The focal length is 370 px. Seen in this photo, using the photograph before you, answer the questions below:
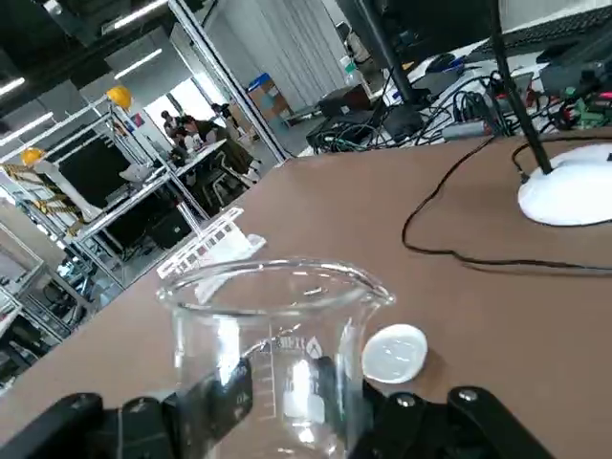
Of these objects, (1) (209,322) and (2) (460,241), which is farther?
(2) (460,241)

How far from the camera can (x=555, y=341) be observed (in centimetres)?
30.6

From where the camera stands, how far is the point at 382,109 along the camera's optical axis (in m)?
1.10

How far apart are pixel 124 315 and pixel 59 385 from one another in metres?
0.21

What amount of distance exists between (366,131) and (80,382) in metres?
0.92

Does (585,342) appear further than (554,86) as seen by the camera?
No

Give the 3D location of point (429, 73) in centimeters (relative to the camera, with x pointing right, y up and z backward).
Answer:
(38.2, 49.3, -115.0)

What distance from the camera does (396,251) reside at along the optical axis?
1.755ft

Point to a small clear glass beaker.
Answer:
(278,343)

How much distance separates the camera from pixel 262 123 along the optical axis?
1.33 m

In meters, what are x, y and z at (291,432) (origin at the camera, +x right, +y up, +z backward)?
(-0.004, -0.056, -0.102)

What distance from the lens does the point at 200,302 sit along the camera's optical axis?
133 millimetres

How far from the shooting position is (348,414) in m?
0.10

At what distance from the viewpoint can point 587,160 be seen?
40.3cm

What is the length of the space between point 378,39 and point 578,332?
0.94 metres

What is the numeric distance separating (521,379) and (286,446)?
10.76 inches

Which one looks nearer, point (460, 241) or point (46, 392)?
point (460, 241)

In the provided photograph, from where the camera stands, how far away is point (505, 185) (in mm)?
514
